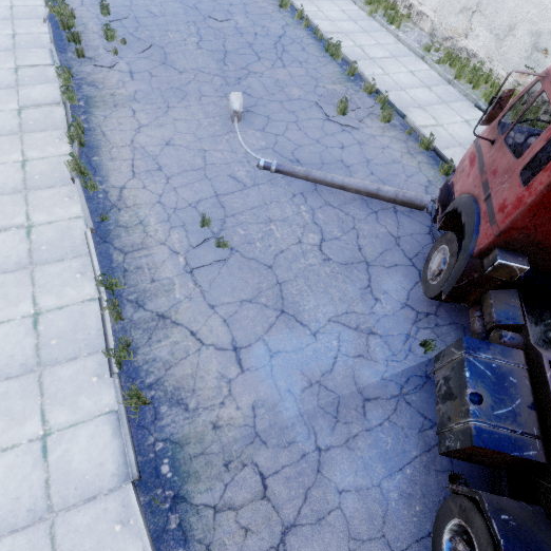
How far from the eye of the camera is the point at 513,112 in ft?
37.6

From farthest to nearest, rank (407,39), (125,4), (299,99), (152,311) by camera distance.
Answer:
(407,39) → (125,4) → (299,99) → (152,311)

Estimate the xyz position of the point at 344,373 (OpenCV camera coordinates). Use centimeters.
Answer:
(115, 164, 556)

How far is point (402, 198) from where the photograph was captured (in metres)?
7.88

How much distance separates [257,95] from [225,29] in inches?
168

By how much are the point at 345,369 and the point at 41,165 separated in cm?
764

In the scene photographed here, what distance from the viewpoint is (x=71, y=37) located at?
10.3 m

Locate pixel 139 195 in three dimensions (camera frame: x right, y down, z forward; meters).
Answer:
(-2.90, -1.68, 7.26)

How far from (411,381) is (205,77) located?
32.7 ft

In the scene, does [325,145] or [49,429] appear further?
[325,145]

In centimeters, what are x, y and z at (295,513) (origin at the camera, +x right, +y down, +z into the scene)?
(26, 317, 434)

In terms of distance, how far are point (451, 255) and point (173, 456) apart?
5.42 metres

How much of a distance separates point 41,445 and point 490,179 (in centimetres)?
739

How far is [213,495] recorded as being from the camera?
433 cm

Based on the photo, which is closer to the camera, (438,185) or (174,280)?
(174,280)

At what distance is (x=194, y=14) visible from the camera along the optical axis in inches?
500

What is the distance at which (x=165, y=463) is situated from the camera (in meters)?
4.47

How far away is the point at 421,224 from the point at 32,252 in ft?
26.3

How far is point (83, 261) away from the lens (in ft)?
20.2

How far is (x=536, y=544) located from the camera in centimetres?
326

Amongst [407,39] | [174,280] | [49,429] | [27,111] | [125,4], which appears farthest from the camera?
[407,39]

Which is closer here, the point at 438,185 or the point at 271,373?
the point at 271,373

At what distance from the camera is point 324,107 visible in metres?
10.1
